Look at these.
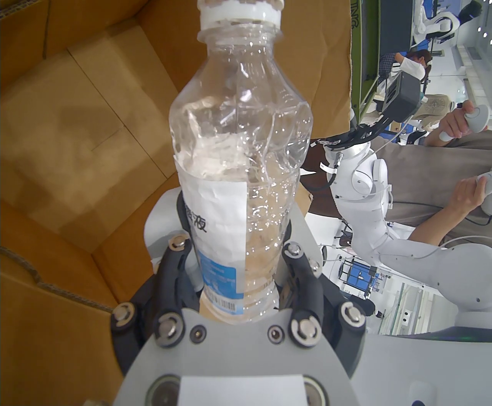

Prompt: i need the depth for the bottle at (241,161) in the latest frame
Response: The distance between the lens and the bottle at (241,161) in the latest frame is 2.8 inches.

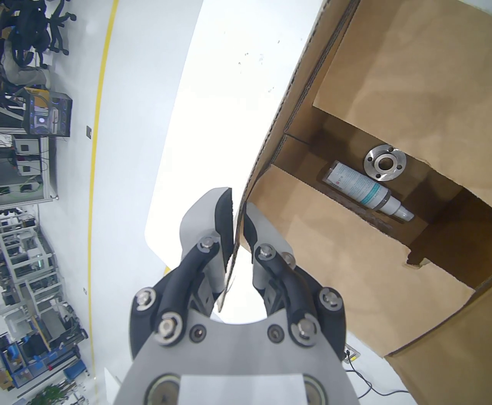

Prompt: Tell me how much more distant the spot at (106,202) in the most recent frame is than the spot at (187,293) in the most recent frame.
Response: From the camera, the spot at (106,202) in the most recent frame is more distant than the spot at (187,293) in the most recent frame by 74.6 inches.

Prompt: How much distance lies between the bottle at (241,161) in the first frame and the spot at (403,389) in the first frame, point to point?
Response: From the bottle at (241,161) in the first frame to the spot at (403,389) in the first frame it is 15.9 inches.

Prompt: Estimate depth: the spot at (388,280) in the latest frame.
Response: In camera coordinates, the spot at (388,280) in the latest frame has a depth of 6.8 inches.

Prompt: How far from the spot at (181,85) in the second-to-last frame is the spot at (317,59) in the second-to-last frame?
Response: A string stretched from the spot at (317,59) in the second-to-last frame to the spot at (181,85) in the second-to-last frame would measure 8.6 inches.

